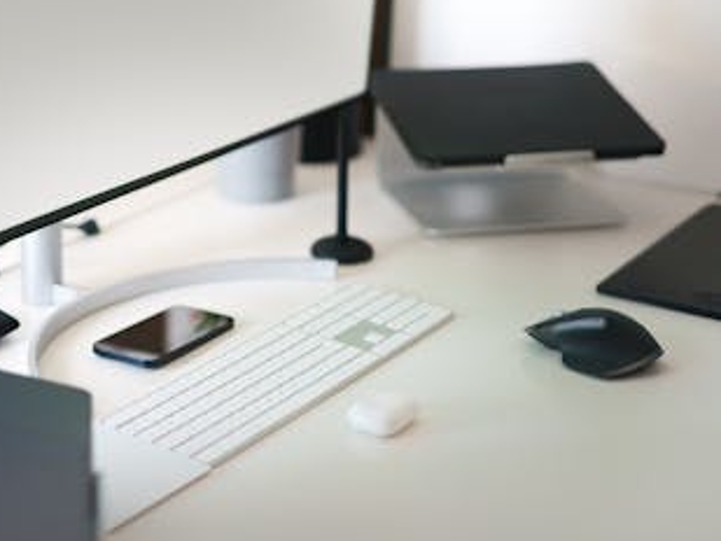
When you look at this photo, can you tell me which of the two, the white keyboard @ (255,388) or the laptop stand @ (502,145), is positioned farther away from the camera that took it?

The laptop stand.

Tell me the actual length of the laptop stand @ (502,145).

Roughly 0.3 meters.

